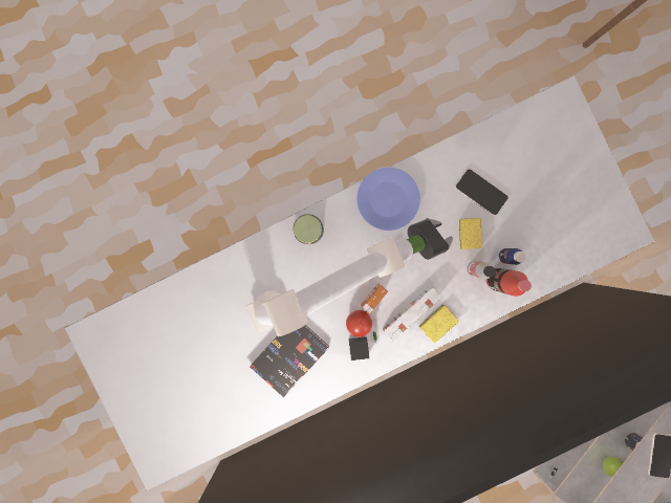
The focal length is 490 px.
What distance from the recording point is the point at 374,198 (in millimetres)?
1465

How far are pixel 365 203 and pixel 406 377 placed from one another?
868 mm

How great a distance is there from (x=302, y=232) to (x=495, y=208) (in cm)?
58.3

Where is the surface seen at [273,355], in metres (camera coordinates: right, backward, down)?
(-0.185, -1.449, 0.309)

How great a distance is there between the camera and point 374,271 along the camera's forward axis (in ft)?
3.888

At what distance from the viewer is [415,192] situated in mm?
1450

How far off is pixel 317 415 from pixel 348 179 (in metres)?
1.009

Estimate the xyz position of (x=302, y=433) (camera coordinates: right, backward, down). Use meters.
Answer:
(-0.131, -1.941, 0.722)

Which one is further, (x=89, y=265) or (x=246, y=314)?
(x=89, y=265)

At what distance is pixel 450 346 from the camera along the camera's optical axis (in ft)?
6.867

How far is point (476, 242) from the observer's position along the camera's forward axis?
1440 millimetres

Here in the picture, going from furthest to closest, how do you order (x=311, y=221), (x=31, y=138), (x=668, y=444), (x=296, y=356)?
(x=31, y=138) > (x=668, y=444) > (x=296, y=356) > (x=311, y=221)

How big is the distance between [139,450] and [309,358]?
59.1 cm

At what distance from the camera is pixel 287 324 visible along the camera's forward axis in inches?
40.42

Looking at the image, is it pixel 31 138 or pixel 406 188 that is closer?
pixel 406 188

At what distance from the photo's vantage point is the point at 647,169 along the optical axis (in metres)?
2.079

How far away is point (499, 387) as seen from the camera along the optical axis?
1.495 metres
